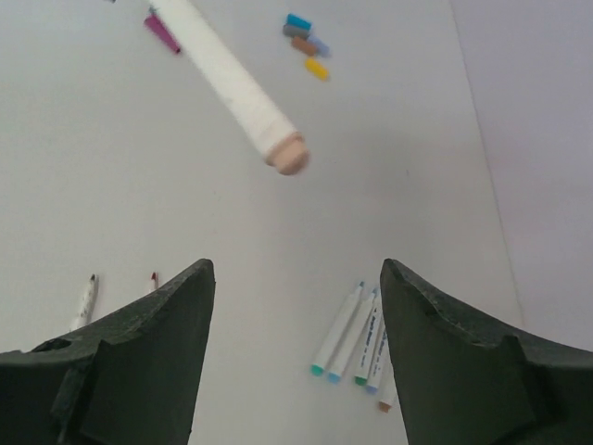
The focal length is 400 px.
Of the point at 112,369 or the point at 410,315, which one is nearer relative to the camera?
the point at 112,369

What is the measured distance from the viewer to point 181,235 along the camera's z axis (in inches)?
14.31

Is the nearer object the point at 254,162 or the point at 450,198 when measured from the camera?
the point at 254,162

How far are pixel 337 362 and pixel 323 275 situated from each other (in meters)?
0.09

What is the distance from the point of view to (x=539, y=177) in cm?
54.4

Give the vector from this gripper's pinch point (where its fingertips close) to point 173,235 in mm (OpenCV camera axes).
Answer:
(-111, -5, 211)

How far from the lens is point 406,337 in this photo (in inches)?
4.68

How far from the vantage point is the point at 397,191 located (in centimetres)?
50.5

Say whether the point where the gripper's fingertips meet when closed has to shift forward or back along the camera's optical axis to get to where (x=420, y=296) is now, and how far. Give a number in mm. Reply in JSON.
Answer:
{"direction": "back", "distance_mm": 42}

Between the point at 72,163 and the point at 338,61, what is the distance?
34.1 cm

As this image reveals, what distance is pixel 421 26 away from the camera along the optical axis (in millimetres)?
620

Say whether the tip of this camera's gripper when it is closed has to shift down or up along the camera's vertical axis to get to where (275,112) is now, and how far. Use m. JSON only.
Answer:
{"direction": "up", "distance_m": 0.048}

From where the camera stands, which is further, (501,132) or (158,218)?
(501,132)

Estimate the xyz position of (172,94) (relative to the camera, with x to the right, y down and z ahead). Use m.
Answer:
(-0.122, -0.127, 0.395)

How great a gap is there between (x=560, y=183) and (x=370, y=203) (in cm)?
26.6

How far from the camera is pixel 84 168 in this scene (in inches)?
13.39

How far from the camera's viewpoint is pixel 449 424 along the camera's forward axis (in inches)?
3.33

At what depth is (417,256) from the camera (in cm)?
49.4

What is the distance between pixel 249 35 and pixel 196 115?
130 mm

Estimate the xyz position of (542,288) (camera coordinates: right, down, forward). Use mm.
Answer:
(339, 91, 541)

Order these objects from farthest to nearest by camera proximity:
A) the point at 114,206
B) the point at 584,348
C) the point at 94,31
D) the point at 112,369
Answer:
the point at 584,348
the point at 94,31
the point at 114,206
the point at 112,369

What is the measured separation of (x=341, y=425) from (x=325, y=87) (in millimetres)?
381

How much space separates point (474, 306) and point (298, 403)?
11.07 inches

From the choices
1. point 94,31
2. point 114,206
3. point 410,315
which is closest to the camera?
point 410,315

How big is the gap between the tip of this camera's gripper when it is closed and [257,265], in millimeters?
246

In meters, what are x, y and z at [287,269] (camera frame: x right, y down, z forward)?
(-0.009, 0.047, 0.405)

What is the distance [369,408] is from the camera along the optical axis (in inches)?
16.07
